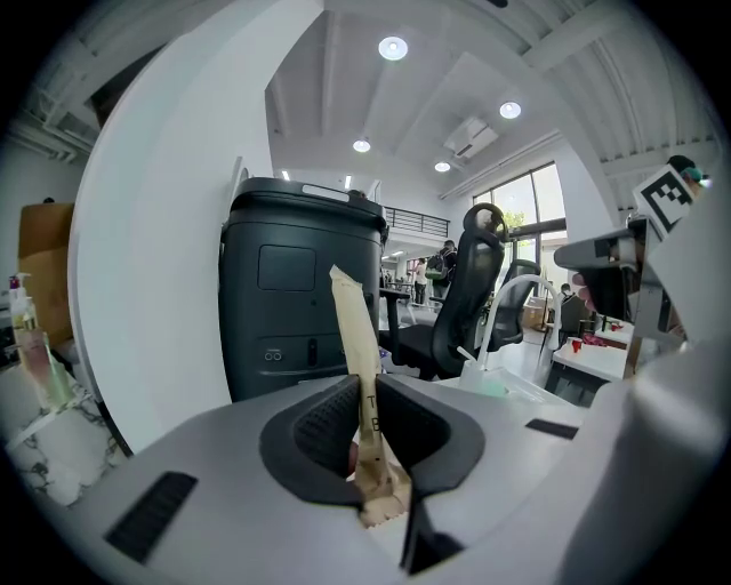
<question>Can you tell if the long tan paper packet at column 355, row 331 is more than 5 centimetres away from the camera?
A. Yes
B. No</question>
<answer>A. Yes</answer>
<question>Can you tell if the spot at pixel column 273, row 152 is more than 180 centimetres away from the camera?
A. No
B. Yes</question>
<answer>B. Yes</answer>
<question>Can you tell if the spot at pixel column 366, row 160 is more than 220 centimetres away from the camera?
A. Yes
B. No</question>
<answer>A. Yes</answer>
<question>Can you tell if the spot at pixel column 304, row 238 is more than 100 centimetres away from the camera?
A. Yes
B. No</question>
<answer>B. No</answer>
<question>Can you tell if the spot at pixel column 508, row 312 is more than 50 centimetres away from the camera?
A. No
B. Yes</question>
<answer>B. Yes</answer>
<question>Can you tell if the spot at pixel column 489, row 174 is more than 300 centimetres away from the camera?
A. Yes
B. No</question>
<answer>A. Yes</answer>
